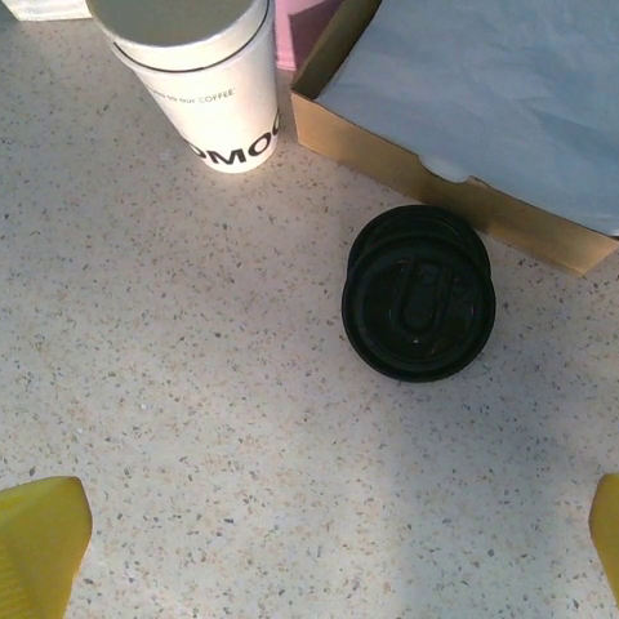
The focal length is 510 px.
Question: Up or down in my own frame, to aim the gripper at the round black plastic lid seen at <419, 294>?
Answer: down

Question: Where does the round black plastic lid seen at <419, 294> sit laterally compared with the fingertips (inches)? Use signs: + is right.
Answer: 1.9

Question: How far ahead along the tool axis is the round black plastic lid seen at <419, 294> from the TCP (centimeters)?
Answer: 19.7

